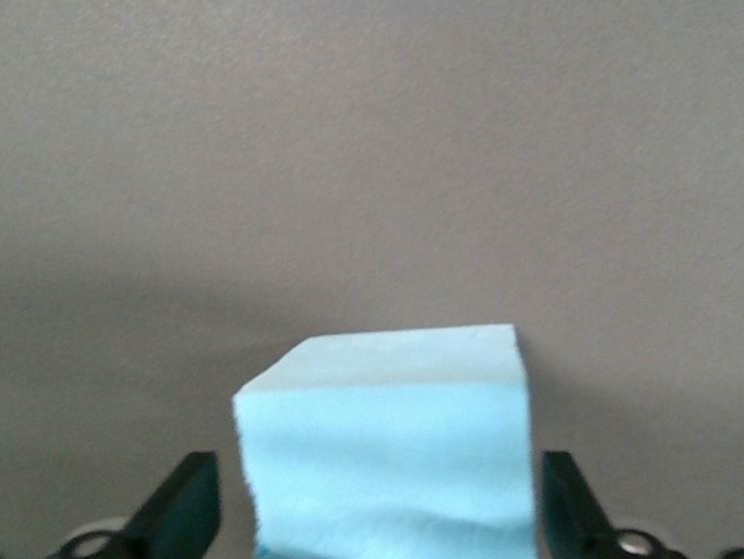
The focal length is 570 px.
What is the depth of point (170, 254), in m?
0.175
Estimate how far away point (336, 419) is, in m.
0.121
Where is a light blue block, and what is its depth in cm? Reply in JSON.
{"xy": [388, 438], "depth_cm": 12.0}
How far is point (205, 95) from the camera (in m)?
0.170
